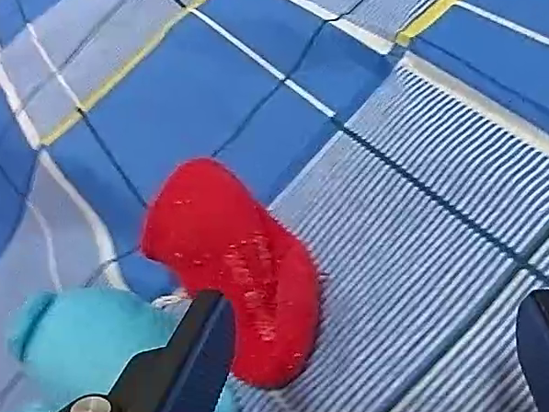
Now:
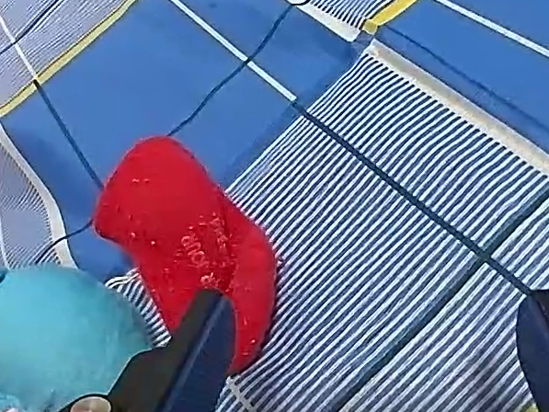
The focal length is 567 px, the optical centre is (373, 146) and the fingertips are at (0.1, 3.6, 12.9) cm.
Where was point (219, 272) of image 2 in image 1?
[263, 288]
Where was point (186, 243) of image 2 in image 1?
[229, 260]
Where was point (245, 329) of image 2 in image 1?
[289, 342]
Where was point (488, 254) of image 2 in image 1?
[526, 259]
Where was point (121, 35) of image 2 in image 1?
[161, 60]
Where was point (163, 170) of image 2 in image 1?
[205, 190]
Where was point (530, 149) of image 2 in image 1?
out of view
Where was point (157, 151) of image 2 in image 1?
[199, 172]
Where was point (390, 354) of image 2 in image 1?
[432, 362]
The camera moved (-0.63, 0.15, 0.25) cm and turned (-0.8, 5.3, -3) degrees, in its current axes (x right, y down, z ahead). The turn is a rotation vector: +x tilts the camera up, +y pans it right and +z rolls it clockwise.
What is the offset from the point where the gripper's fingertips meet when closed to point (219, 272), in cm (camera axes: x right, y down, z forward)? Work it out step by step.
In image 1: (263, 288)
Lens distortion: too large to triangulate
Depth ≈ 19.1 cm
Right of the camera ≈ -5.4 cm
Down from the camera ≈ 4.4 cm
Offset = (right, down, depth) - fingertips = (-5.4, 4.4, 19.1) - (0.1, 3.6, 12.9) = (-5.5, 0.8, 6.2) cm
Would the fingertips close on that exact spot? no
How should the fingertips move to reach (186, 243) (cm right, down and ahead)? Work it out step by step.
In image 1: (229, 260)
Lens distortion: too large to triangulate
Depth ≈ 19.2 cm
Right of the camera ≈ -6.7 cm
Down from the camera ≈ 3.4 cm
Offset = (right, down, depth) - fingertips = (-6.7, 3.4, 19.2) - (0.1, 3.6, 12.9) = (-6.8, -0.2, 6.3) cm
Would the fingertips close on that exact spot? no
